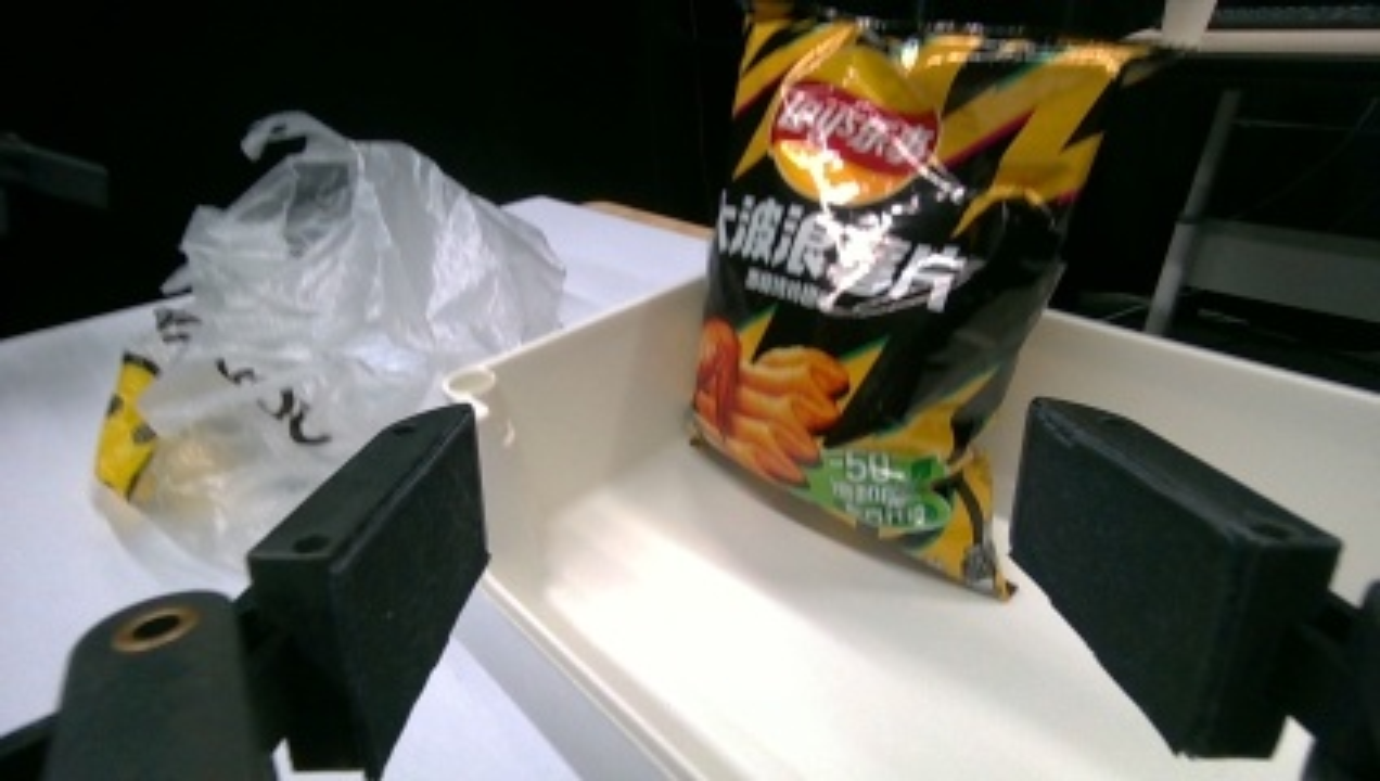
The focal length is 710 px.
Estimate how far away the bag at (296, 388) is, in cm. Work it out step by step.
Actual span ≈ 20.5 cm
Endpoints: (191, 547), (442, 171)
Span in the image = √((442 - 191)² + (547 - 171)²) = 452 px
Depth = focal length · actual span / span in the image = 710 · 20.5 / 452 = 32.2 cm
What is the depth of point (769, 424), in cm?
26.8
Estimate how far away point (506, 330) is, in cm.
32.5
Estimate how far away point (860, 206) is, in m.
0.24
